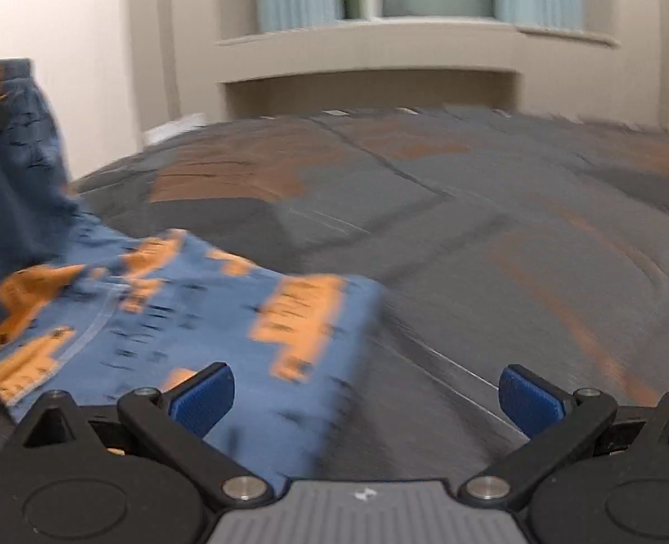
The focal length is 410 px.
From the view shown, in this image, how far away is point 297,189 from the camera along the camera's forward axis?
21.35 inches

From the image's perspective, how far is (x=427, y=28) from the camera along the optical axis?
1479mm

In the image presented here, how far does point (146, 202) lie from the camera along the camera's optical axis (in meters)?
0.569

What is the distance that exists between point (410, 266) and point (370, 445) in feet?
0.594

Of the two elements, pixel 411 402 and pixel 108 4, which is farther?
pixel 108 4

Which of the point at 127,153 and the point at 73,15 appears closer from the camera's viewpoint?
the point at 73,15

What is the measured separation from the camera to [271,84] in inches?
81.75

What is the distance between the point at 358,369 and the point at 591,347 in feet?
0.467

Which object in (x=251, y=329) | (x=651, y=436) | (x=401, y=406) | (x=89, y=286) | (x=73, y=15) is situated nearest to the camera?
(x=651, y=436)

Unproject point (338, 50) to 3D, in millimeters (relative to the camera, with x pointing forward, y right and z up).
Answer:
(1602, 1, 944)

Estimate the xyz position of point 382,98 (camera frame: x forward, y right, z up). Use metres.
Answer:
(2.021, 0.238, 0.900)

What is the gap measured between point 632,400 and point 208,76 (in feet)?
6.627

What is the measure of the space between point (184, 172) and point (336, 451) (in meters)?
0.655

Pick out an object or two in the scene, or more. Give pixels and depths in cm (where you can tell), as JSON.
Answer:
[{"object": "pants", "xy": [150, 305]}, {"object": "bedspread", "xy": [474, 243], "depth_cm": 35.8}]

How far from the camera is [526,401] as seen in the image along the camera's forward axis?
0.345 ft

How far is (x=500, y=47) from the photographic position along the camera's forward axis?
4.745ft

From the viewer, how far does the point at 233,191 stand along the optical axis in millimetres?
562

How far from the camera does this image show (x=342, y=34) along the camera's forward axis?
61.74 inches
